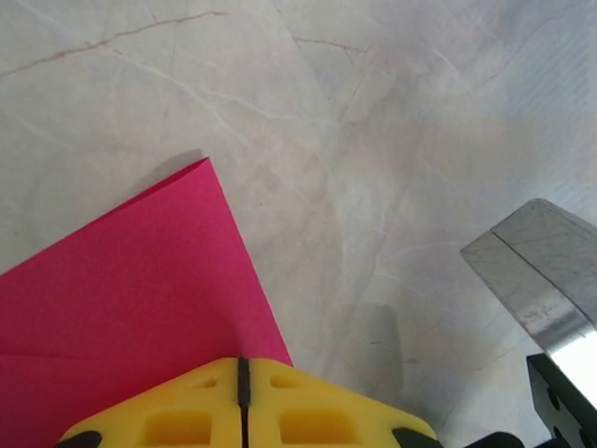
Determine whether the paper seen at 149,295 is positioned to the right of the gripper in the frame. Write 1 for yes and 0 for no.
0

